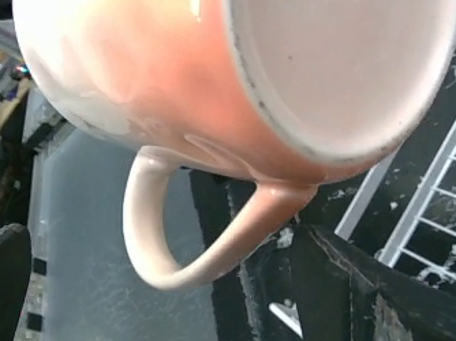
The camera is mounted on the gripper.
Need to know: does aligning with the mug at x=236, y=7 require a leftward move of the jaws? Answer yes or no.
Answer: No.
